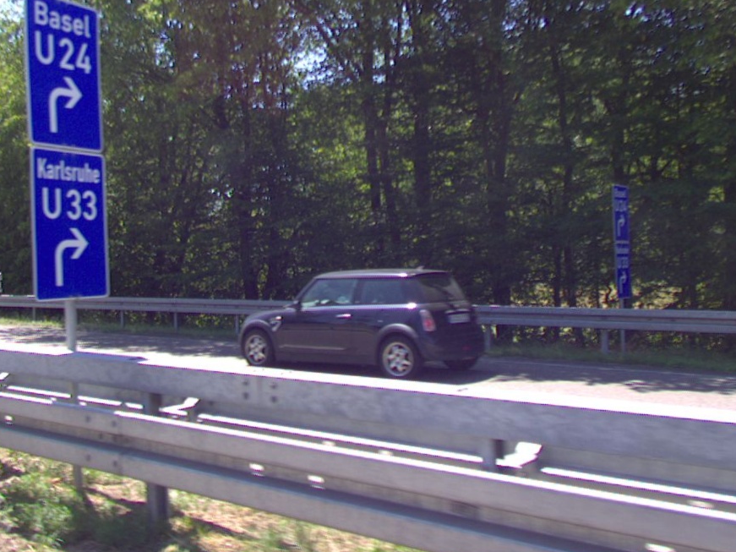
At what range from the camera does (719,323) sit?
40.6ft

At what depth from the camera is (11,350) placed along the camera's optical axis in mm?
16086

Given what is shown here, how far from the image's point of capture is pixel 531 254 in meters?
17.6

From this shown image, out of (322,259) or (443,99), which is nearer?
(443,99)

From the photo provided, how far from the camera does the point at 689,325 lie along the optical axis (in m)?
12.7

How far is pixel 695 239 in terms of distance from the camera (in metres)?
15.2

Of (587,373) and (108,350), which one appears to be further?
(108,350)

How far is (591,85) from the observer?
653 inches

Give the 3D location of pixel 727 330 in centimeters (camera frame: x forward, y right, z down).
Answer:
(1232, 497, 73)

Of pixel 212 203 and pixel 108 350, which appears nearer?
pixel 108 350

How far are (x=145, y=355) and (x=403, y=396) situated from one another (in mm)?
6793

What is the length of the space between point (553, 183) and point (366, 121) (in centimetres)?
453

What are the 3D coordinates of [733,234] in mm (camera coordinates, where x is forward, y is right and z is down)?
(16087, 6606, -744)

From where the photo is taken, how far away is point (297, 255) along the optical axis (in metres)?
21.8

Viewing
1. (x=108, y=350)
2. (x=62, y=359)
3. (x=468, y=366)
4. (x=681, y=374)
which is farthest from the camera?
(x=108, y=350)

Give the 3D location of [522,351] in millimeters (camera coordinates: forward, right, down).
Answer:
(9811, 1739, 827)

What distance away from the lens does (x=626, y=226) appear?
14.2 meters

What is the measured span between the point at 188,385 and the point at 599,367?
509 cm

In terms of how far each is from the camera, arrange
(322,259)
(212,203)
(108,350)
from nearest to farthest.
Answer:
1. (108,350)
2. (322,259)
3. (212,203)

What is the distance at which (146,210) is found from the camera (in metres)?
26.1

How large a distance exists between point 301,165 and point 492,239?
741cm

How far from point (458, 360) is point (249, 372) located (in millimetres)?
3450

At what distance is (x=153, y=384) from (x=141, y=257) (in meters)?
16.0
